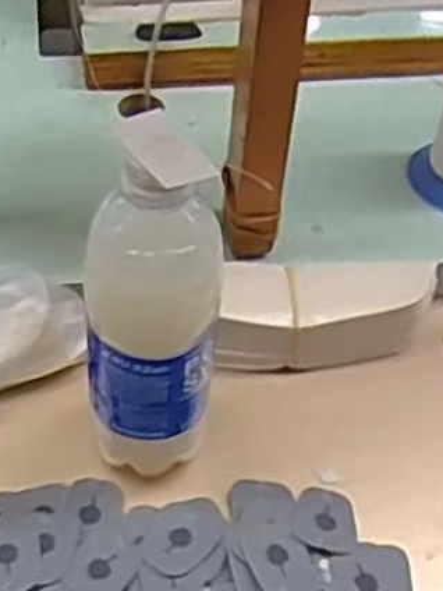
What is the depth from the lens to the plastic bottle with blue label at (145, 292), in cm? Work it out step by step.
Edge pixels: (161, 111), (138, 474)
Real size parallel to the image plane ≈ 17.4 cm
Size in pixels = √((161 − 138)² + (474 − 111)²) = 364 px
Focal length ≈ 970 px
Depth = focal length × real size / size in pixels = 970 × 17.4 / 364 = 46.4 cm
